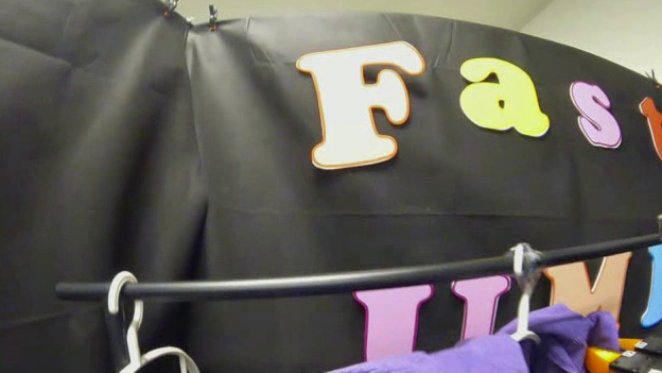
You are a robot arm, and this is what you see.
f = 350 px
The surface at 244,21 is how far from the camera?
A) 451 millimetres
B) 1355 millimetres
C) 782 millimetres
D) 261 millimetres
C)
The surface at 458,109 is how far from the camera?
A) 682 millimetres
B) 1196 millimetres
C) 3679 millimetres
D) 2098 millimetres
A)
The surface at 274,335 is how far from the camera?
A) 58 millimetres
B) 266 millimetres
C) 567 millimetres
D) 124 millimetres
C)
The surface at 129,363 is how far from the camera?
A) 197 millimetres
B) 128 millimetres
A)
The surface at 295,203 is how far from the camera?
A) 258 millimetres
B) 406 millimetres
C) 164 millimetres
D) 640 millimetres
D)
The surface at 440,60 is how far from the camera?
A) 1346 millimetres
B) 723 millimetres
B)
